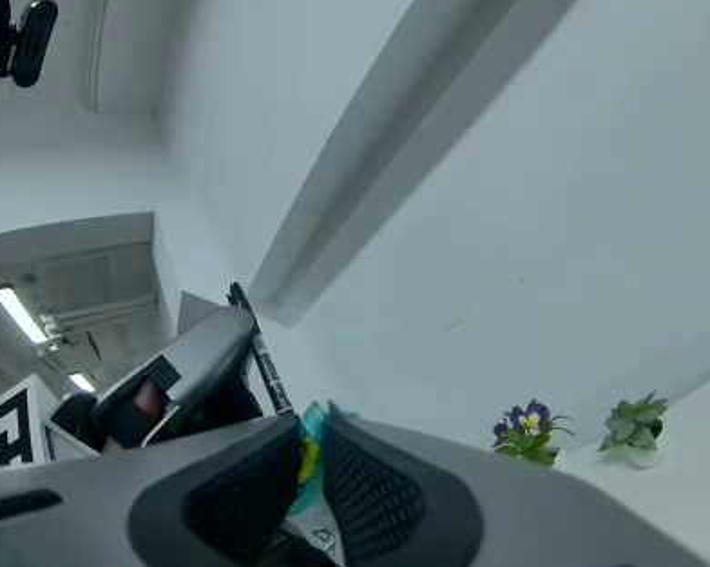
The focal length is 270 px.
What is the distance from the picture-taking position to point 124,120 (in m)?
1.26

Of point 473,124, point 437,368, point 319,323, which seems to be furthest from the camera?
point 319,323

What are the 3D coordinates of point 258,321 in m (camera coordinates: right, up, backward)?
(-0.367, -0.148, -0.994)

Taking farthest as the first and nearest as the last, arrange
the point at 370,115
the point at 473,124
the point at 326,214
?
the point at 326,214 > the point at 370,115 > the point at 473,124

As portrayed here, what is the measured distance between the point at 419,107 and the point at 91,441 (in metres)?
0.71

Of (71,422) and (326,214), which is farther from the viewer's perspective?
(326,214)

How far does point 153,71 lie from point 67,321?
10.861ft

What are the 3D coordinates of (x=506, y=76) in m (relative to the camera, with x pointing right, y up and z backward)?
(0.297, 0.380, -0.419)

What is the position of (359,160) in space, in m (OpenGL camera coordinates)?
(0.017, 0.307, -0.652)

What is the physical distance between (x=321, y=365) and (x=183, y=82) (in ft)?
4.97

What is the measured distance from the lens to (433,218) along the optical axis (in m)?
0.59

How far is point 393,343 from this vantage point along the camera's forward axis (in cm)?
73.5

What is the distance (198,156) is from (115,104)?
109.5 centimetres

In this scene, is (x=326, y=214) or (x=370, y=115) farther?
(x=326, y=214)

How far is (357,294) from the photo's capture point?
788 mm

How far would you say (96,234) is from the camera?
95.8cm

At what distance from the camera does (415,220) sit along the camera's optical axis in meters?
0.62

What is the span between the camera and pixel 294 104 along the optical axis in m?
0.57

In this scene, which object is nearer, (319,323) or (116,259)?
(319,323)

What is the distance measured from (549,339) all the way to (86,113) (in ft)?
8.18

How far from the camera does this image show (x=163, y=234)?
98.5cm

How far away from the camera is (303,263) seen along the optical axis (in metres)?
0.92

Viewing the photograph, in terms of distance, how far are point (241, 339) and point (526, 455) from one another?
392 mm
